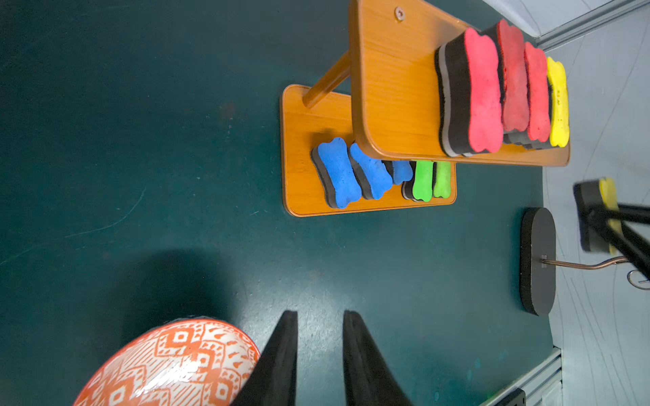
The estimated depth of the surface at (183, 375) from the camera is 0.191 m.
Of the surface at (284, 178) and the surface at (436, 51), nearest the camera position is the surface at (436, 51).
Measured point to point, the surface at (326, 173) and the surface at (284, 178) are 0.045 m apart.
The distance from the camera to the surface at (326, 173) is 0.244 m.
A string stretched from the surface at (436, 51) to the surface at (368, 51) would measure 0.058 m.
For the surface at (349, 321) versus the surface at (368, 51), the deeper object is the surface at (368, 51).
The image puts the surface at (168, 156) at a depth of 0.198 m.
